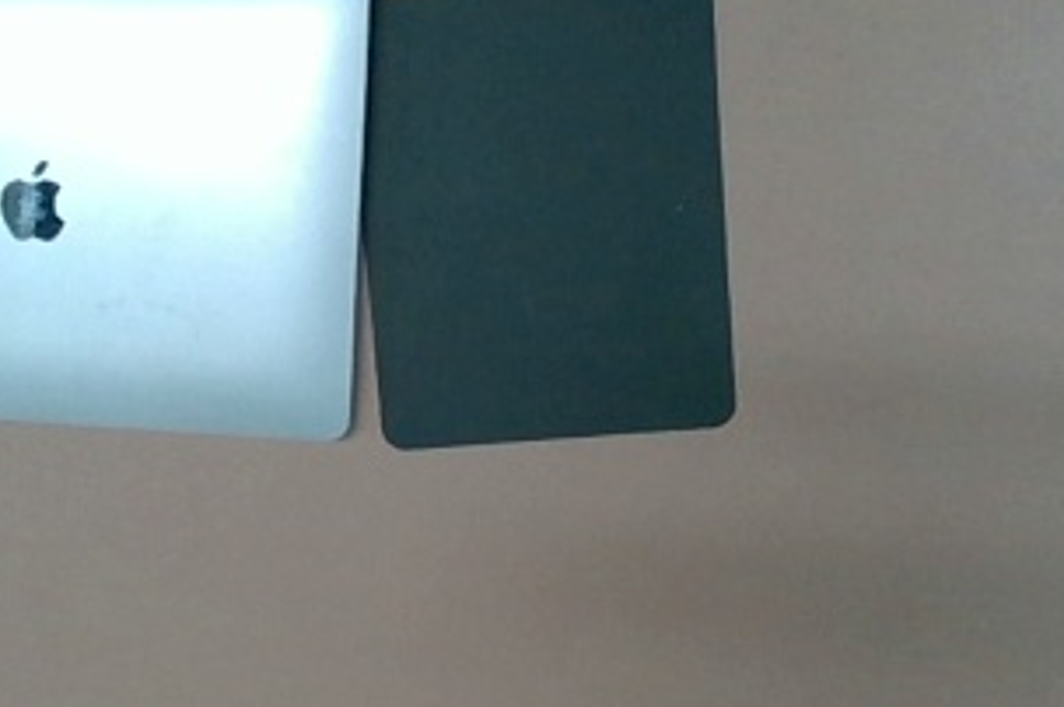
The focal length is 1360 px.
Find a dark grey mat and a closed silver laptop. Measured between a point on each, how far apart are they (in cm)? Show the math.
Dark grey mat: pixel (554, 204), depth ≈ 61.5 cm
Closed silver laptop: pixel (33, 194), depth ≈ 62.1 cm
Difference across the image ≈ 23.8 cm
Depth difference = 62.1 − 61.5 = 0.6 cm
Total distance = √(difference across the image² + depth difference²) = √(23.8² + 0.6²) = 23.8 cm
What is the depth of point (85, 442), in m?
0.64
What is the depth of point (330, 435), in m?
0.63
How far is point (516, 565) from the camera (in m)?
0.64
